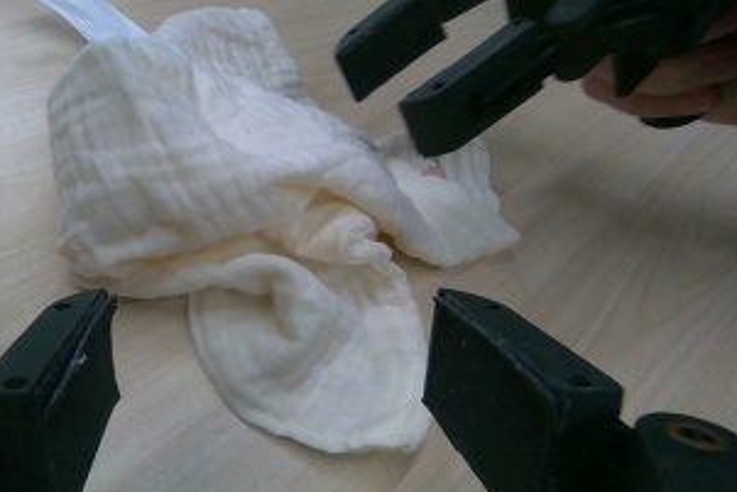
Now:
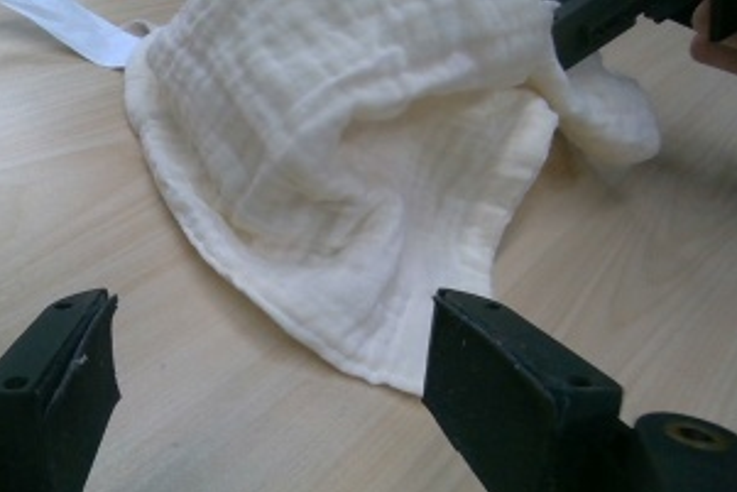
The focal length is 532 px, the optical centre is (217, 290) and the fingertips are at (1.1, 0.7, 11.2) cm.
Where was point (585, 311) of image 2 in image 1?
[614, 313]
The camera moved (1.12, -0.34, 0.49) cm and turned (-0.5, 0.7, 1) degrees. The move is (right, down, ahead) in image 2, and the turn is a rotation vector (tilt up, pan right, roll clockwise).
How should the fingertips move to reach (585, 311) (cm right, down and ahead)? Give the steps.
In image 1: (614, 313)
Lens distortion: small
Corrected for the turn = (614, 313) rotated by (0.5, -0.7, -1) degrees = (604, 301)
Shift in x = 604 - 585 = 19 px
Pixels from centre = 604 - 217 = 387 px
Depth = (focal length * move right - pixels from centre * move ahead) / shift = (532 * 1.12 - 387 * 0.49) / 19 = (595.84 - 189.63) / 19 = 406.21 / 19 = 21.4 cm
Right of the camera ≈ 15.0 cm
Down from the camera ≈ 0.9 cm
From the fingertips = (right, down, depth) - fingertips = (15.0, 0.9, 21.4) - (1.1, 0.7, 11.2) = (13.9, 0.2, 10.2) cm
Between the fingers? no
